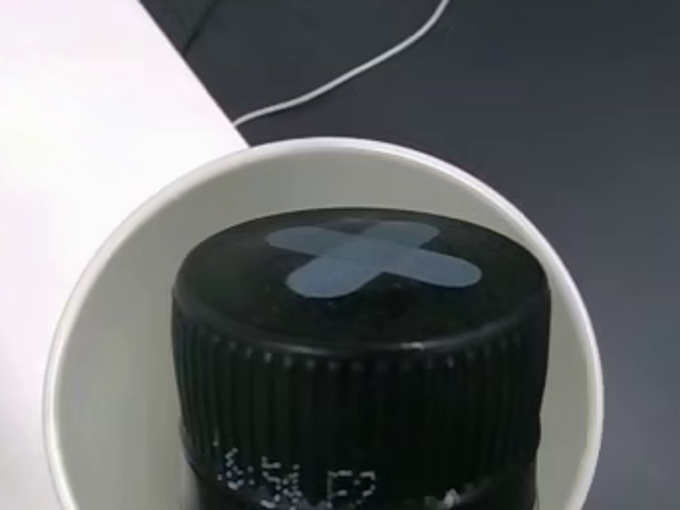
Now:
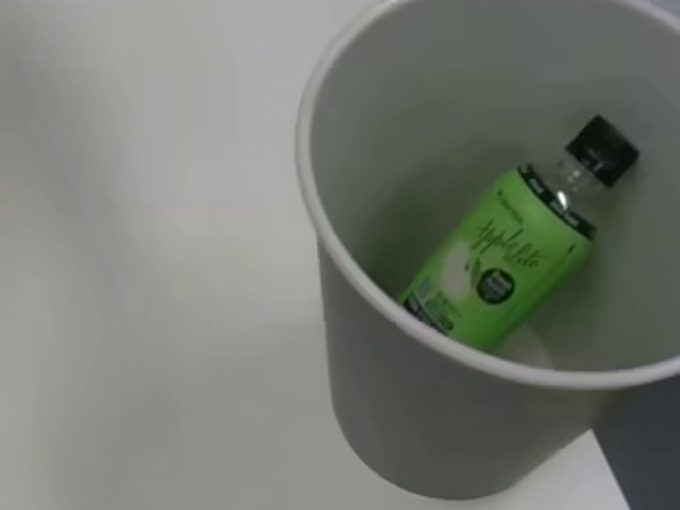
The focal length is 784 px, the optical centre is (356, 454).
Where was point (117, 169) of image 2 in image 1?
out of view
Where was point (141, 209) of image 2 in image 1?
out of view
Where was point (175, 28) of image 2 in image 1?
out of view
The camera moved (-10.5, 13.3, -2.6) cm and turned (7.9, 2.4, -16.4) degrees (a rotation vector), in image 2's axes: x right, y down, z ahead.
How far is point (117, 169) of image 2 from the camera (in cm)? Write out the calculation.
Same point in image 1: out of view, so can't triangulate
Estimated depth ≈ 57.7 cm
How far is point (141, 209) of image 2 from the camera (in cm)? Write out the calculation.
Same point in image 1: out of view, so can't triangulate
Estimated depth ≈ 56.7 cm
